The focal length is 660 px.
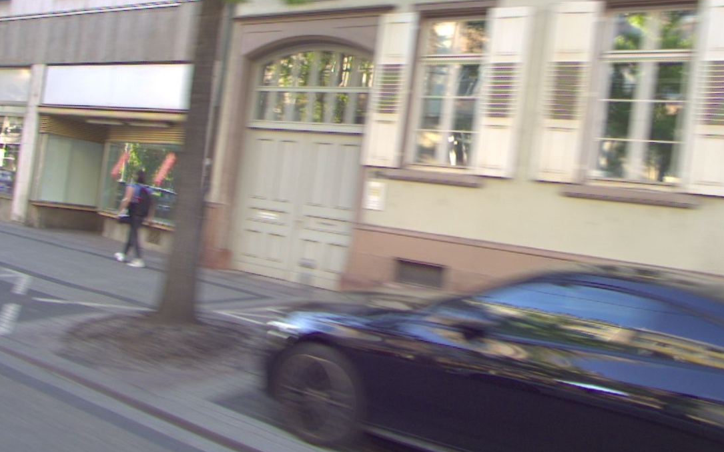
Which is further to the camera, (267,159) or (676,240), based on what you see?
(267,159)

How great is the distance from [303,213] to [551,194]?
15.3 feet

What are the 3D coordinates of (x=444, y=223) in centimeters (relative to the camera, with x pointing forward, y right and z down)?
(976, 123, -4)

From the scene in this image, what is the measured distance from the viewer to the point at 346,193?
37.0ft

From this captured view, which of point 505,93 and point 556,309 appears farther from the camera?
point 505,93

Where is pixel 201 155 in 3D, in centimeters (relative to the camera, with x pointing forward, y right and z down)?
(668, -159, -68)

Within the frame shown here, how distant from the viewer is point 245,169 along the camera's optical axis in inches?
496

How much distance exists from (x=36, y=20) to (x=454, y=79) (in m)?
11.6

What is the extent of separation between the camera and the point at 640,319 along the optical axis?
3.61m

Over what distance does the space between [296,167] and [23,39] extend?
9262 millimetres

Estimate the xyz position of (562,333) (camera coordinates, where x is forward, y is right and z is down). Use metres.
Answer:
(5.19, 1.61, 0.83)

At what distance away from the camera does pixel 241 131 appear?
491 inches

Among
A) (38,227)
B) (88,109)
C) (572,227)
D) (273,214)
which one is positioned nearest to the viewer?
(572,227)

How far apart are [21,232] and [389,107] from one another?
9743 mm

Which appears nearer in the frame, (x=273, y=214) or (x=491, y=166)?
(x=491, y=166)

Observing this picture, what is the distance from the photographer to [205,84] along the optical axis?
6.63 metres

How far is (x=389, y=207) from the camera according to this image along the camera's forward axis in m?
10.3

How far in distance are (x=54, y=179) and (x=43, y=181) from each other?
12.0 inches

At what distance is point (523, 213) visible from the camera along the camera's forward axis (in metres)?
9.05

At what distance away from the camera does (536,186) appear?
897 cm

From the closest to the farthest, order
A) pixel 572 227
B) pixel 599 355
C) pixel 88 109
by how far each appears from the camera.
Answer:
pixel 599 355 < pixel 572 227 < pixel 88 109

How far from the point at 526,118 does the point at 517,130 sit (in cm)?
20

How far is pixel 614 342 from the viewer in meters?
4.92
